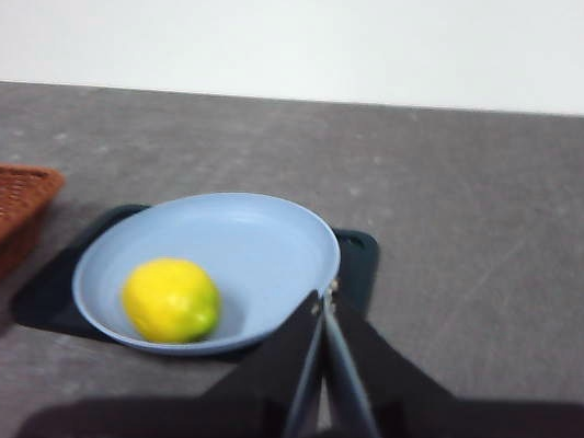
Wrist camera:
Who is nearer to the camera, the lemon at (x=170, y=299) or the flat black tray at (x=358, y=258)?

the lemon

Who is nearer to the camera, the gray worktop at (x=514, y=243) or pixel (x=125, y=346)?

pixel (x=125, y=346)

Who is nearer to the camera, pixel (x=325, y=196) or the plate at (x=260, y=243)?

the plate at (x=260, y=243)

Who is nearer to the camera, pixel (x=334, y=149) or pixel (x=190, y=331)?

pixel (x=190, y=331)

Who is nearer to the camera, pixel (x=309, y=151) or pixel (x=308, y=313)?

pixel (x=308, y=313)

How far are pixel (x=309, y=151) and the lemon at (x=170, y=299) from each other (centimetres)?

34.1 centimetres

Quick one: depth of pixel (x=431, y=181) (centimetres)?

53.8 centimetres

